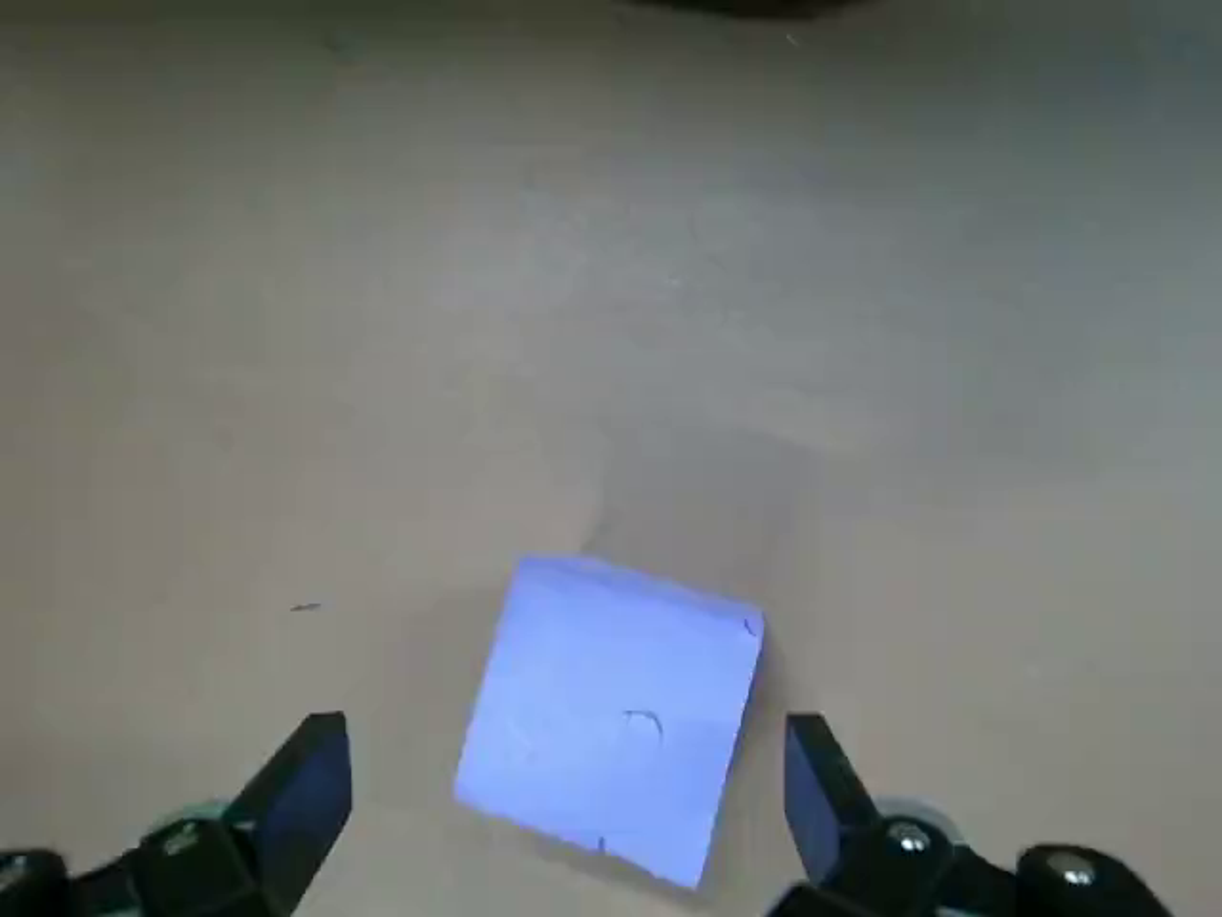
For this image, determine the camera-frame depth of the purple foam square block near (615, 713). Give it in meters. About 0.172 meters.
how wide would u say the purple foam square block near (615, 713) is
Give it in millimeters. Probably around 62 millimeters.
